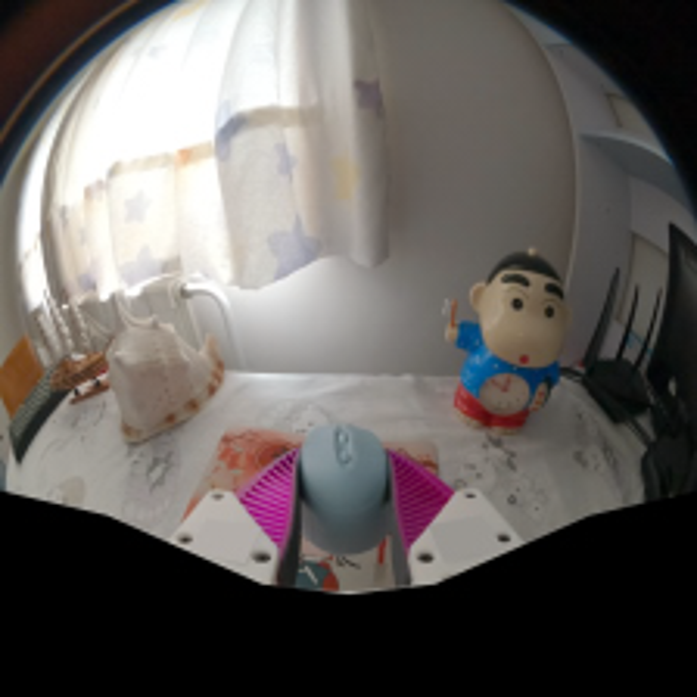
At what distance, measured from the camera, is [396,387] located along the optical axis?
0.389 meters

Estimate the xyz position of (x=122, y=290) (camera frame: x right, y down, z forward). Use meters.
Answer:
(-0.555, -0.139, 0.479)

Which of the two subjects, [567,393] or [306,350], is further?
[306,350]

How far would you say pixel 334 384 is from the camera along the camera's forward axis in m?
0.400

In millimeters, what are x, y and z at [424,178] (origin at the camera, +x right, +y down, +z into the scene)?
(151, -335, 452)

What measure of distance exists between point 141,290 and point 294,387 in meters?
0.494

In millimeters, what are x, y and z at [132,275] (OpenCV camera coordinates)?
(-537, -179, 492)

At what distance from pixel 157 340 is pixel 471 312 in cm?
61.9

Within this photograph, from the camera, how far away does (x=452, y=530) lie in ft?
0.223

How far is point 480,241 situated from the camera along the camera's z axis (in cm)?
49.9

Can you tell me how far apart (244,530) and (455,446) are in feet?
0.934

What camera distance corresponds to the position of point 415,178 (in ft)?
1.494

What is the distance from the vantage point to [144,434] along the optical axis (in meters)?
0.280

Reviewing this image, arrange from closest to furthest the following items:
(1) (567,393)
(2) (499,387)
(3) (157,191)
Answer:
(2) (499,387), (1) (567,393), (3) (157,191)

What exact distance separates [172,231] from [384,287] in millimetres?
531

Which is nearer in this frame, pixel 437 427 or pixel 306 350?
pixel 437 427

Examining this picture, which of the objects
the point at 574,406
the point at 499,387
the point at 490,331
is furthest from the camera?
the point at 574,406

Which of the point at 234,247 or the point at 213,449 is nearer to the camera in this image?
the point at 213,449

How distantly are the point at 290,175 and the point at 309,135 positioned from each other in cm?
10.5

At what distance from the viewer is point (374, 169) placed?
1.228ft

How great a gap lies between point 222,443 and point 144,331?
7.29 inches

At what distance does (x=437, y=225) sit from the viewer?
0.499 m

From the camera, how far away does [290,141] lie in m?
0.372
